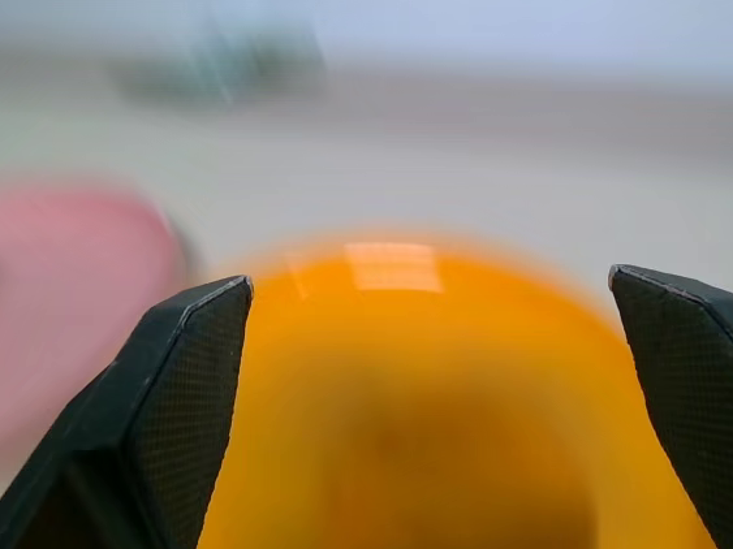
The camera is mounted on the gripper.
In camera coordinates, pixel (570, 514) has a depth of 15.7 cm.
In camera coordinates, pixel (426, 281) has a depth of 24.0 cm.
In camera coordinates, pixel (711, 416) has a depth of 7.0 cm.
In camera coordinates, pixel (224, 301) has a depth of 8.9 cm.
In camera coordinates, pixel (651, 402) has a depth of 8.7 cm.
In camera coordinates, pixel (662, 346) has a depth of 8.3 cm.
